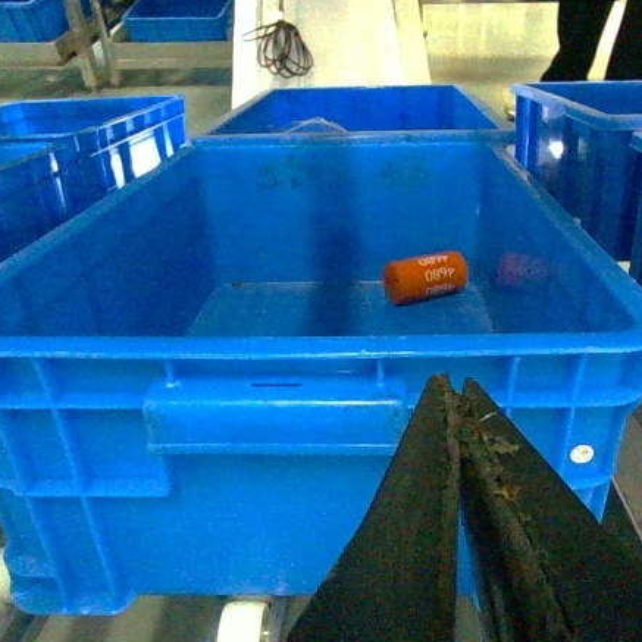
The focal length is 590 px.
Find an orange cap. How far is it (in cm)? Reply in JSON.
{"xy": [422, 278], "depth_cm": 60.0}
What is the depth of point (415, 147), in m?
0.611
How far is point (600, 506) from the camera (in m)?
0.276
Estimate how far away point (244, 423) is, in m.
0.229
